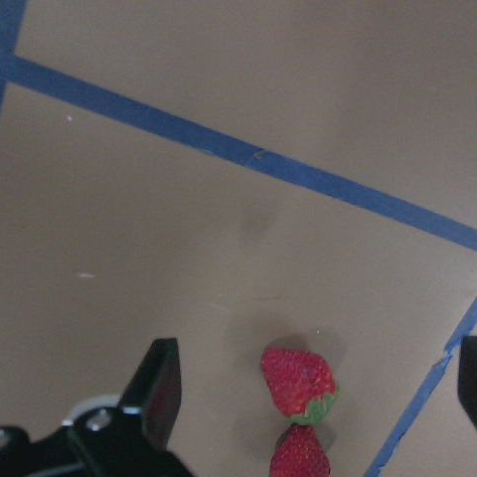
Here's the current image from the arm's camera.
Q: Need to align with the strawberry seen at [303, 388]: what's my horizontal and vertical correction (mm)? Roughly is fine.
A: 4 left; 37 down
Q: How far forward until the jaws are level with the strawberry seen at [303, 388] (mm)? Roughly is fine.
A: 40
